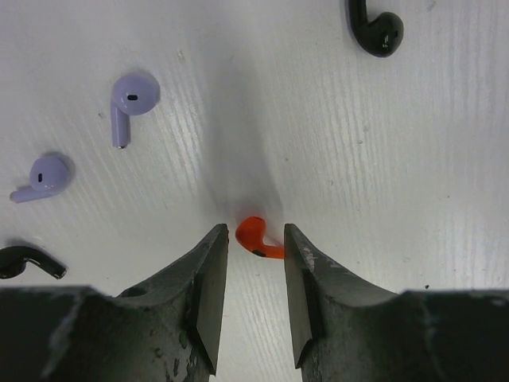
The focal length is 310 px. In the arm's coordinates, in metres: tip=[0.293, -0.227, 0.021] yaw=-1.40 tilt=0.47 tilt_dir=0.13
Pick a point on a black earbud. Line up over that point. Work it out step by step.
Black earbud: at (378, 36)
Where the gripper would land: (254, 225)
Gap right in the image ≈ 0.048 m
Gap up in the image ≈ 0.084 m
Image right, in the arm's axes = (cos(yaw), sin(yaw)) = (cos(-1.40), sin(-1.40)) = (0.170, -0.985)
Image up, in the arm's axes = (-sin(yaw), cos(yaw)) = (0.985, 0.170)
Move = gap right * image right + gap up * image up = 0.048 * (0.170, -0.985) + 0.084 * (0.985, 0.170) = (0.091, -0.033) m
Target = tip + move = (0.293, -0.227) + (0.091, -0.033) = (0.384, -0.260) m
Length of the move = sqrt(0.091^2 + (-0.033)^2) = 0.097 m
Already lined up (within 0.02 m)? 0.097 >= 0.02, so no
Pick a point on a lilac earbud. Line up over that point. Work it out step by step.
Lilac earbud: at (135, 93)
Where the gripper would land: (254, 225)
Gap right in the image ≈ -0.045 m
Gap up in the image ≈ 0.065 m
Image right, in the arm's axes = (cos(yaw), sin(yaw)) = (cos(-1.40), sin(-1.40)) = (0.170, -0.985)
Image up, in the arm's axes = (-sin(yaw), cos(yaw)) = (0.985, 0.170)
Move = gap right * image right + gap up * image up = -0.045 * (0.170, -0.985) + 0.065 * (0.985, 0.170) = (0.056, 0.055) m
Target = tip + move = (0.293, -0.227) + (0.056, 0.055) = (0.349, -0.172) m
Length of the move = sqrt(0.056^2 + 0.055^2) = 0.078 m
Already lined up (within 0.02 m)? 0.078 >= 0.02, so no
